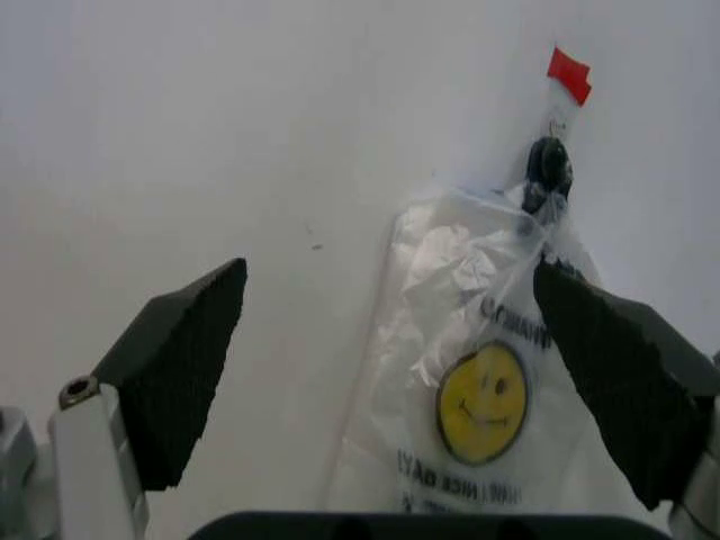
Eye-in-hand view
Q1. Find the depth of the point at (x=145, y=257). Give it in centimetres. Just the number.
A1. 39.9

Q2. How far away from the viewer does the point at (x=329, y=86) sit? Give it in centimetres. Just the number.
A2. 39.4

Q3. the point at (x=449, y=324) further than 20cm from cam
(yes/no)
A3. Yes.

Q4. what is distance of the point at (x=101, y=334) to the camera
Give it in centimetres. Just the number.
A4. 40.7

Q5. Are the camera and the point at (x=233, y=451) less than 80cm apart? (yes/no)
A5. Yes.

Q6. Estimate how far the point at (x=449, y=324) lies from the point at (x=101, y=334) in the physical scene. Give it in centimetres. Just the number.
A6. 39.1

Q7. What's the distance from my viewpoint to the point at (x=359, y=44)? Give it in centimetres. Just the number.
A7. 39.1

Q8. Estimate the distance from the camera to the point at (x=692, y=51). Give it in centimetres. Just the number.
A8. 44.7

